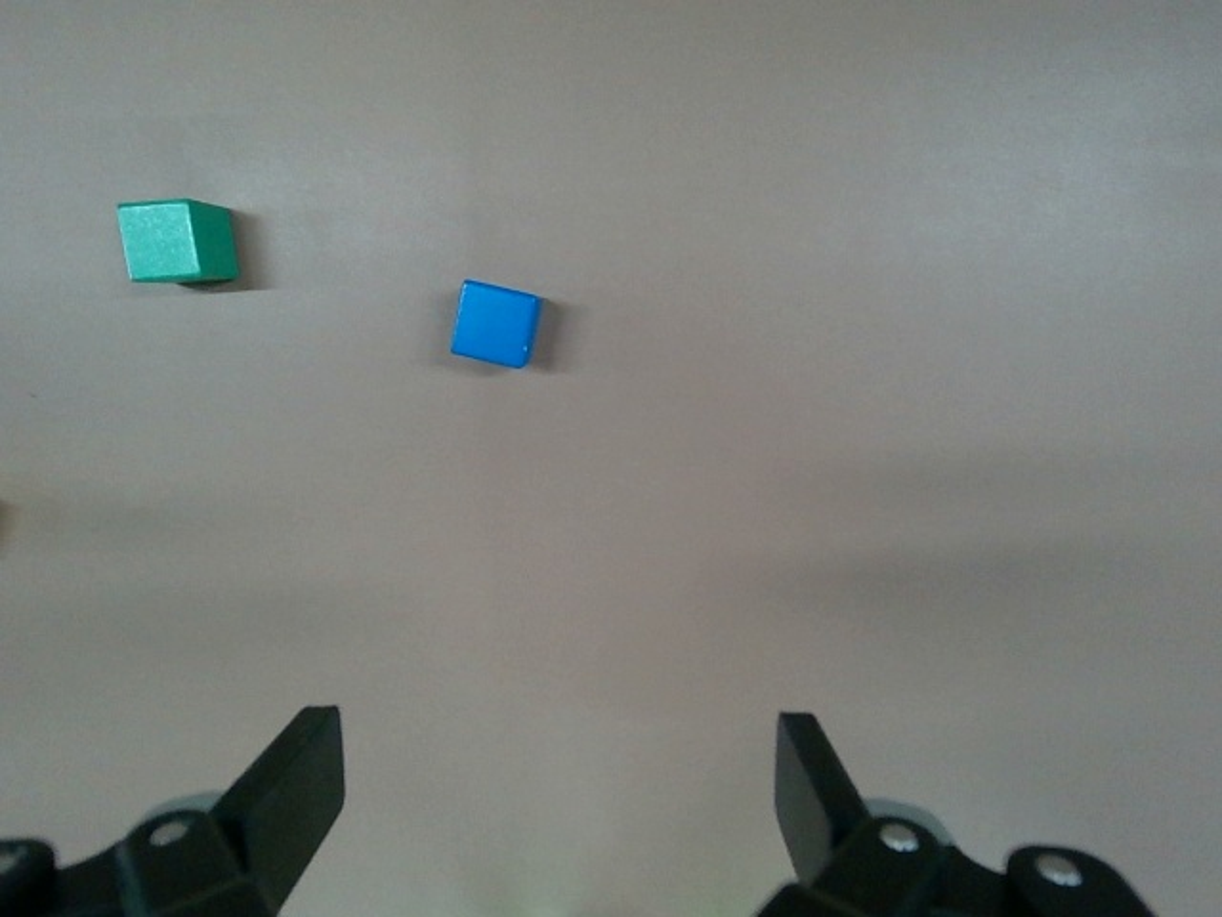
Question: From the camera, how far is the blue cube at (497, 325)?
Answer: about 491 mm

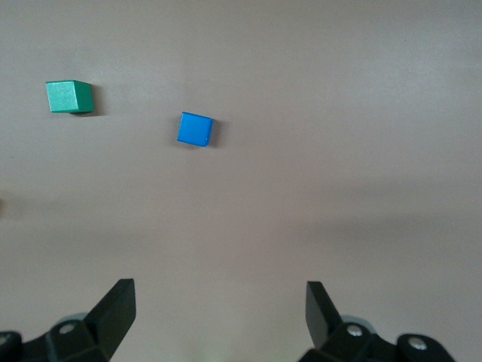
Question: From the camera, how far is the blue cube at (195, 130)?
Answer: about 493 mm

